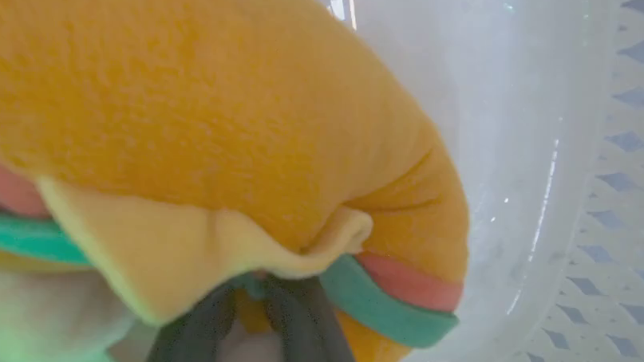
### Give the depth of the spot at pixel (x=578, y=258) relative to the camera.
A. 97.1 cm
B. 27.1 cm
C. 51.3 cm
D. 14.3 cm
D

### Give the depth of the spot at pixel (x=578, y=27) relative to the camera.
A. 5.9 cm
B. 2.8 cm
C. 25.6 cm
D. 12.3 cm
D

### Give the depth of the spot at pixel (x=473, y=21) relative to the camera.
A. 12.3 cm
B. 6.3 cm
A

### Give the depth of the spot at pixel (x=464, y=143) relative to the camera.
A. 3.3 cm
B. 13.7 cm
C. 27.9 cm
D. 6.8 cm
B

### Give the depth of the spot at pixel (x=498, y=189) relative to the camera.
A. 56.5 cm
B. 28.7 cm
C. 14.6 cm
C

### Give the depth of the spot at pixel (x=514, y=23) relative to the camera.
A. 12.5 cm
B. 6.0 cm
A

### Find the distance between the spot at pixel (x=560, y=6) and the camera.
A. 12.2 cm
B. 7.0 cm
A

